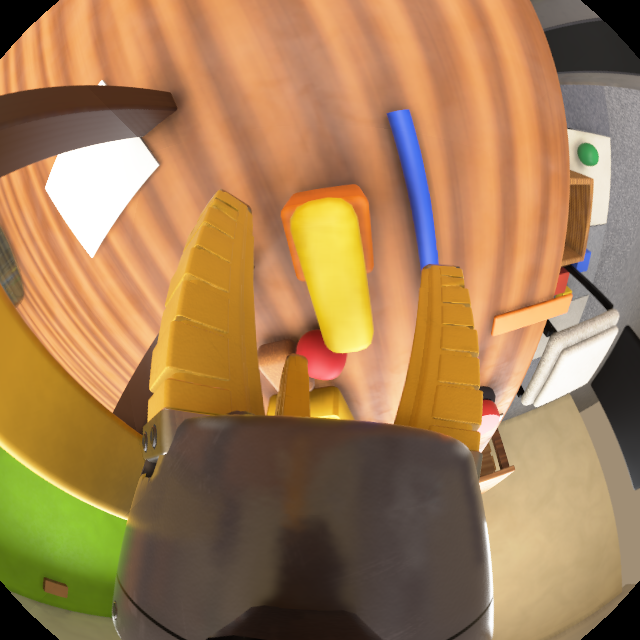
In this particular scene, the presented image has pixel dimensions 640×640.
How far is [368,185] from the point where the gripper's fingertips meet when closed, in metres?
0.090

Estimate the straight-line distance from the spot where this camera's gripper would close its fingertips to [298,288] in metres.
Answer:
0.086

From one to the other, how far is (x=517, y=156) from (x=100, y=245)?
15.79 inches

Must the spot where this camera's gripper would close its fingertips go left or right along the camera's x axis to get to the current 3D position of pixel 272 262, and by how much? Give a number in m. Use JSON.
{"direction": "left", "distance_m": 0.041}

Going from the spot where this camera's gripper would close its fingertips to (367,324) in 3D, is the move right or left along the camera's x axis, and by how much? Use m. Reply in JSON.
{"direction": "right", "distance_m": 0.027}

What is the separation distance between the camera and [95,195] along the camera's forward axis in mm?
147

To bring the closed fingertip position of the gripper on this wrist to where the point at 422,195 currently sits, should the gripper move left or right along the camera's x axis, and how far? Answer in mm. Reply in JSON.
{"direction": "right", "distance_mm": 68}

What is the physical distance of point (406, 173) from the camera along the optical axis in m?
0.139

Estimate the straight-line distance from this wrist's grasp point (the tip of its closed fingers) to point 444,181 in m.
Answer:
0.126

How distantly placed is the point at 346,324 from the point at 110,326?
1.091ft

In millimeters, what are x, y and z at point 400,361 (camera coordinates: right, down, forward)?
(93, 48, 275)

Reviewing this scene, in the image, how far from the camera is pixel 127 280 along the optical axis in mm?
214

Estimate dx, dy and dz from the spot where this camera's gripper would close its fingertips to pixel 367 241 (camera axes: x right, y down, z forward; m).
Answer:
(0.026, -0.029, 0.001)

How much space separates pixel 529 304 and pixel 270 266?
282mm

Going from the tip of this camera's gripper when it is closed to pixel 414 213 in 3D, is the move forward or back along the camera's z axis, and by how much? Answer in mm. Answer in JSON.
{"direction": "forward", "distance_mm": 23}

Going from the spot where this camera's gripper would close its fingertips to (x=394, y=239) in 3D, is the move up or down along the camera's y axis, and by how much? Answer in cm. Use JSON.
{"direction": "up", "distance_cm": 4.8}

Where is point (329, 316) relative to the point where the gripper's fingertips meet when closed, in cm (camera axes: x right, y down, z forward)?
(0.4, 1.4, 0.4)

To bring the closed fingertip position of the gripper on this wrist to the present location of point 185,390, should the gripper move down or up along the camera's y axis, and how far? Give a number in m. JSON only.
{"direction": "down", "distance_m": 0.029}

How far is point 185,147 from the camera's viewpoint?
5.36 inches

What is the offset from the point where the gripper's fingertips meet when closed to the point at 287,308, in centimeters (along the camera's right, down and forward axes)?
(-3.2, 0.5, 9.7)
